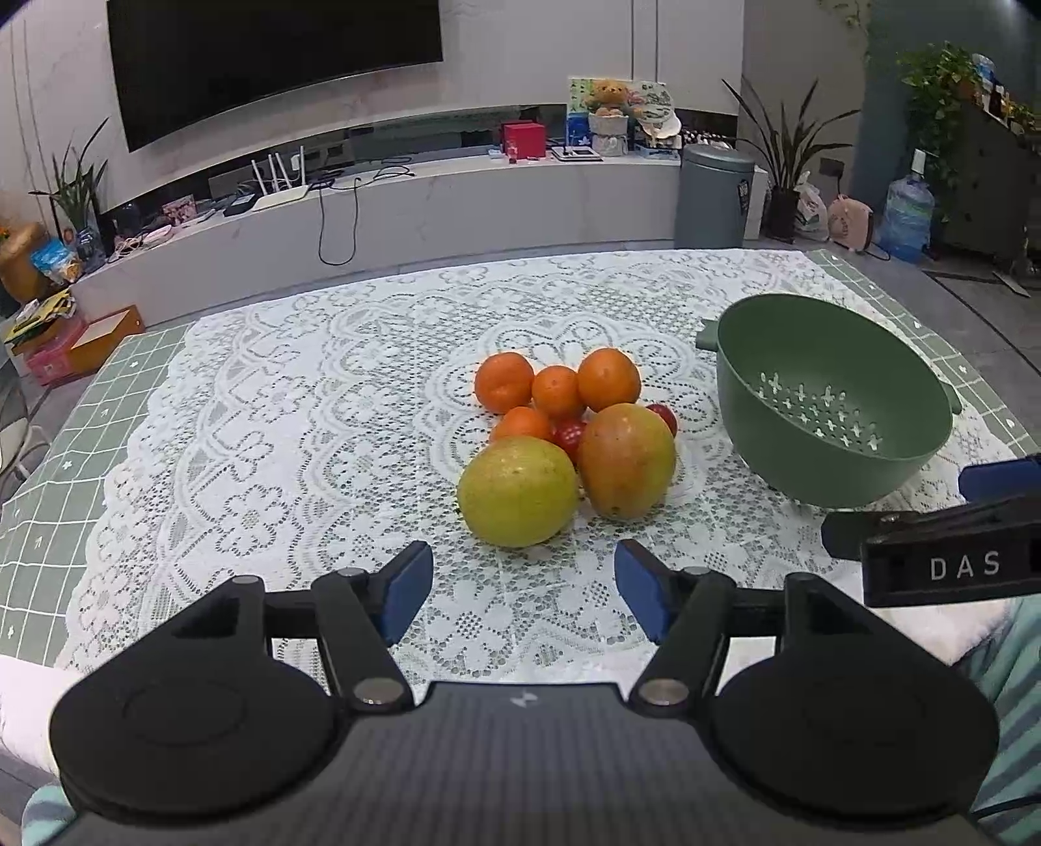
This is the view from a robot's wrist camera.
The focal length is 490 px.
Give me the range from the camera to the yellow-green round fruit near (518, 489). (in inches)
10.1

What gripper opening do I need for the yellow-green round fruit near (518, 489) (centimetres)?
6.7

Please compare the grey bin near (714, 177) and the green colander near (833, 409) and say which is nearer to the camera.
green colander

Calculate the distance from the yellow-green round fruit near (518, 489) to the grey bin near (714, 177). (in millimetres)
1462

